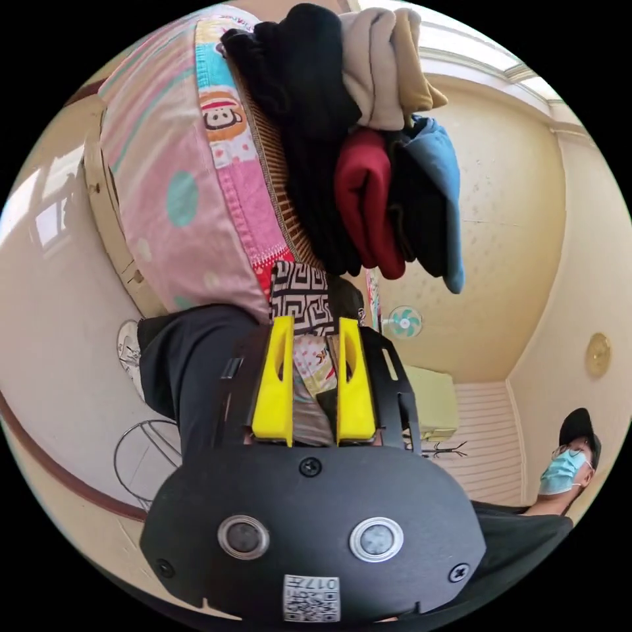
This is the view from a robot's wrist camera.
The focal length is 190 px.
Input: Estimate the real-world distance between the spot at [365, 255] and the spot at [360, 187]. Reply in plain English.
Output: The distance is about 10.7 centimetres.
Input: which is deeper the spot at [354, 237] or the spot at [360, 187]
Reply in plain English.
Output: It's the spot at [354, 237].
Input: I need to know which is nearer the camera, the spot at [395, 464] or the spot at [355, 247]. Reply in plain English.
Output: That's the spot at [395, 464].
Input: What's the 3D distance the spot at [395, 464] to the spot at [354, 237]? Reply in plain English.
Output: Roughly 25.3 centimetres.
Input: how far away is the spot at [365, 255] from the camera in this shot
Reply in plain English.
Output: I'd say 26.9 centimetres.
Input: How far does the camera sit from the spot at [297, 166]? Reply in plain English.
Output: Depth: 19.4 centimetres.
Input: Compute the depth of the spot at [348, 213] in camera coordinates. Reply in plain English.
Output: 20.4 centimetres or so.
